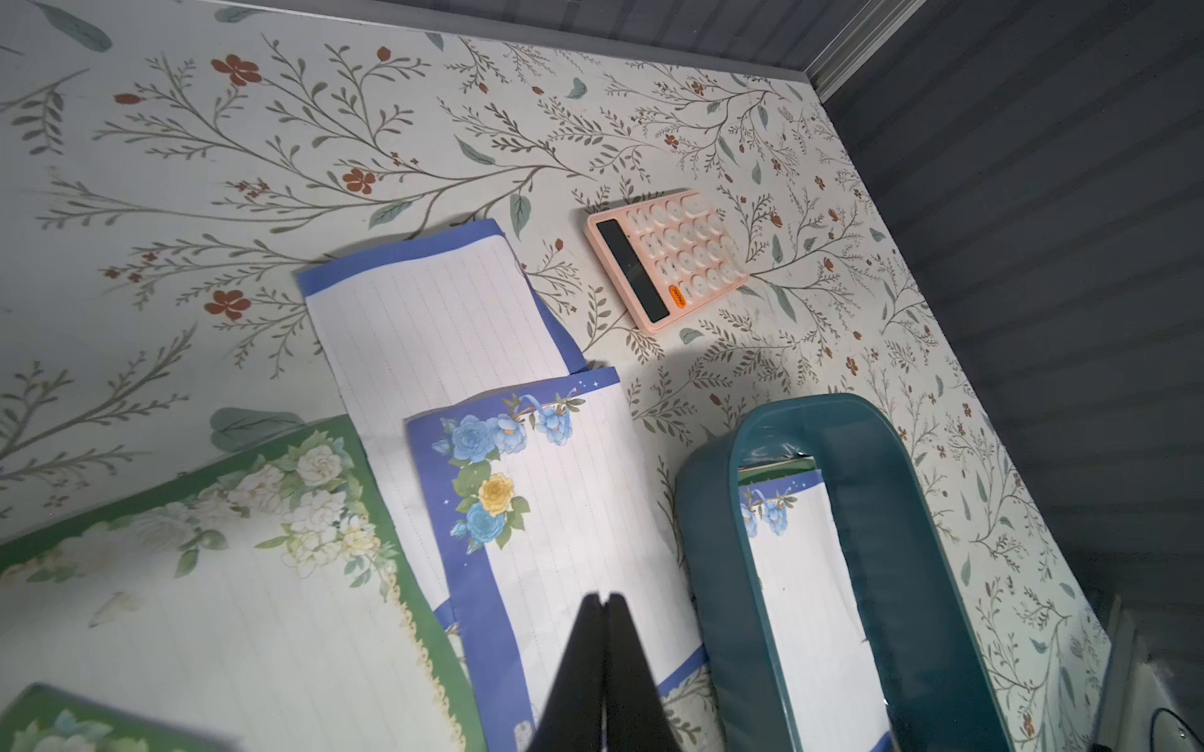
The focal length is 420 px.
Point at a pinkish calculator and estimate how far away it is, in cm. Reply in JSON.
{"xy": [662, 244], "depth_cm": 30.6}
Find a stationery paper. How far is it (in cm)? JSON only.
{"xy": [537, 481], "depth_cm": 22.1}
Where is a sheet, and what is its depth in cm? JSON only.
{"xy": [825, 656], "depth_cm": 27.7}
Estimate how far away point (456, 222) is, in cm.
25.2
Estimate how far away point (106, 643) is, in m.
0.14
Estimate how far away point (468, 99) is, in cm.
28.2
